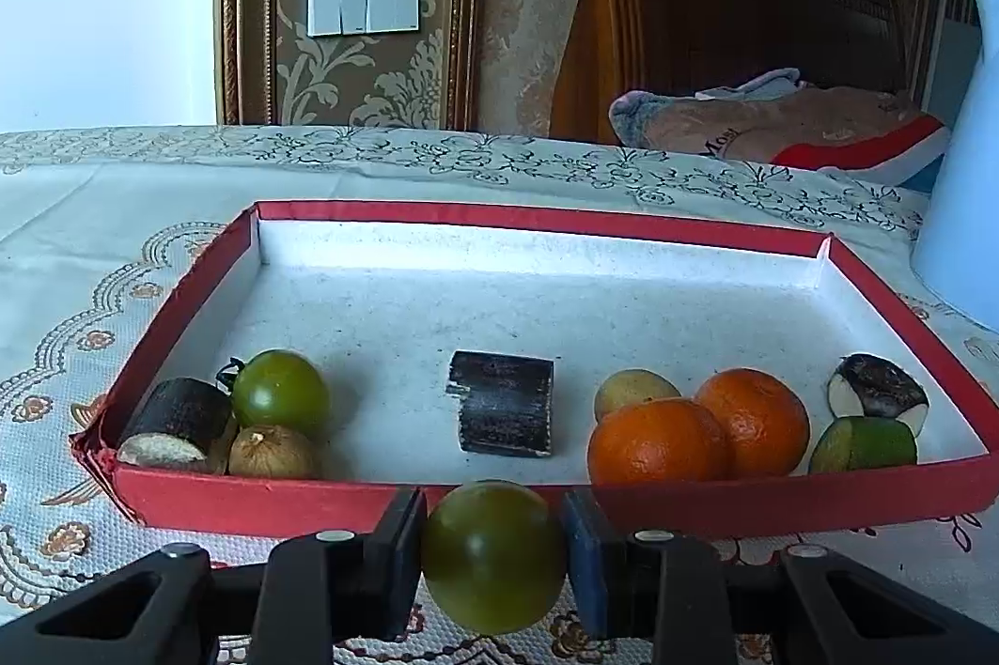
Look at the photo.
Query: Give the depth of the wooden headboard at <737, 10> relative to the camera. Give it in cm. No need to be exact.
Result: Somewhere near 135 cm.
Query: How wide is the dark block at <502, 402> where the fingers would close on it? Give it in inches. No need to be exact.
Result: Something like 1 in.
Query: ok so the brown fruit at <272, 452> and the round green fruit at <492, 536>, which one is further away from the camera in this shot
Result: The brown fruit is the more distant one.
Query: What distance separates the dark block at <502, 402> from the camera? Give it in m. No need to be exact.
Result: Roughly 0.22 m.
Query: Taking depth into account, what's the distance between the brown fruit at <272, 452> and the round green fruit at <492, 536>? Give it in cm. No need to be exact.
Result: I'd say 9 cm.
